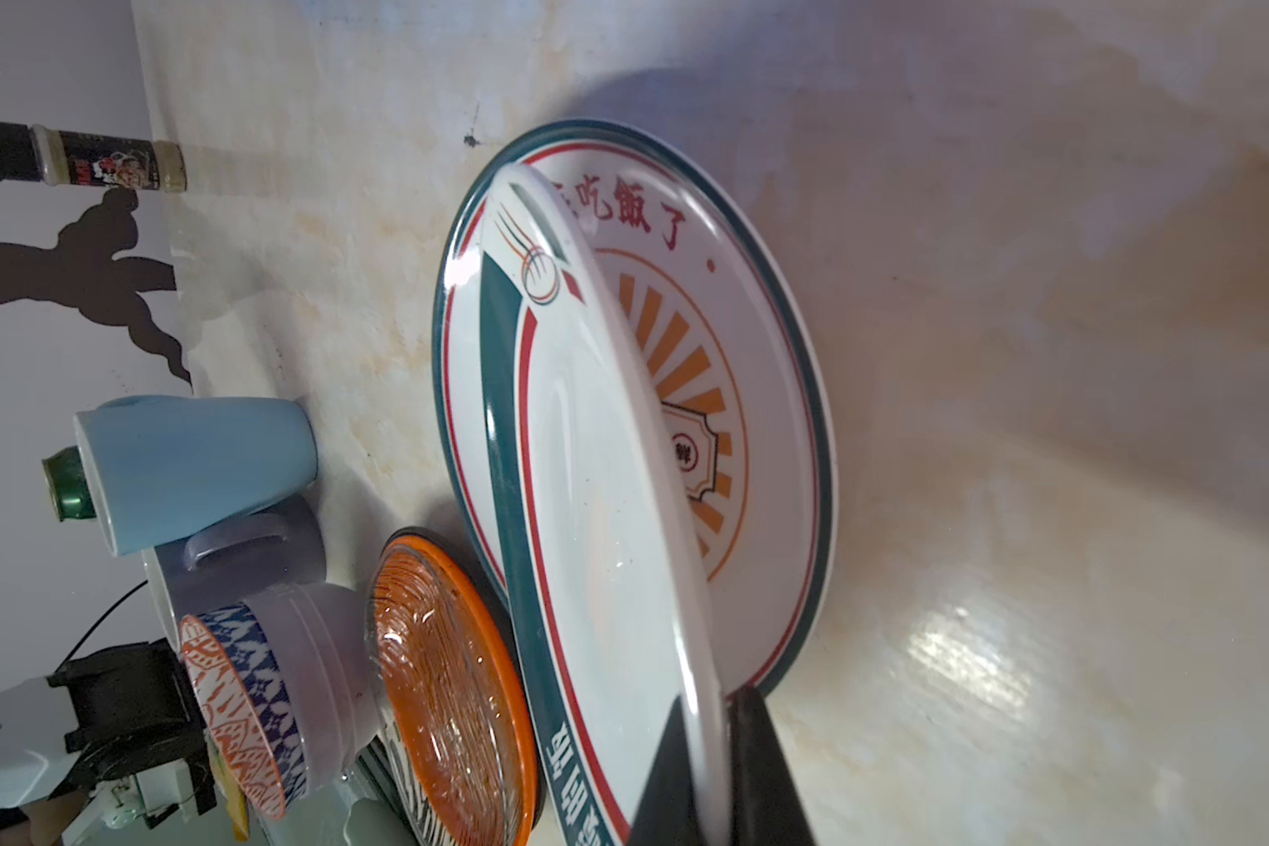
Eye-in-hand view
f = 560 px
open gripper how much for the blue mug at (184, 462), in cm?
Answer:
About 7.5 cm.
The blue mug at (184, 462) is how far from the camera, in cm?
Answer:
About 33.2 cm.
